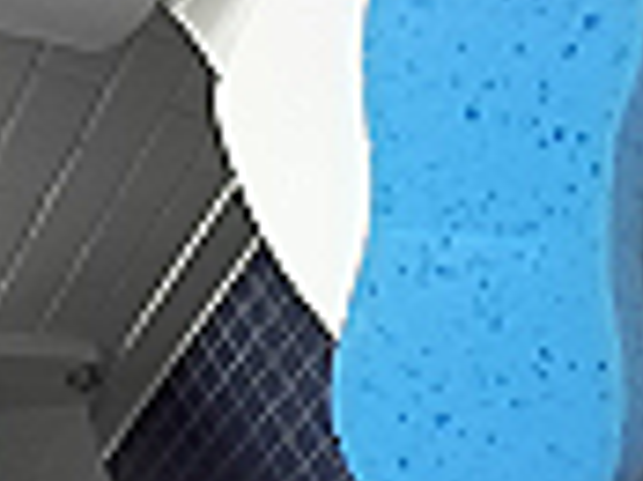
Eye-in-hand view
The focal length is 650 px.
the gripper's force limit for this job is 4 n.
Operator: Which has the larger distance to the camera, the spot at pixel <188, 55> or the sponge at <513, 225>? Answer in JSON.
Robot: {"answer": "spot at pixel <188, 55>"}
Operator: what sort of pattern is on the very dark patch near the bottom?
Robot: a grid of thin pale lines
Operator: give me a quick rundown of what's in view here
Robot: a big bright blue spongy-looking thing with wavy edges fills much of the right side, next to a smooth white curved area. on the left there's a grey surface with pale diagonal lines, and a dark patch with a grid of thin lines sits near the bottom.
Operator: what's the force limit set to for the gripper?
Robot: the gripper's force limit is 4 n.
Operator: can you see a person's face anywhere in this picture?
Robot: no, there isn't one
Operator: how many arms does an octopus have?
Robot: an octopus has eight arms.
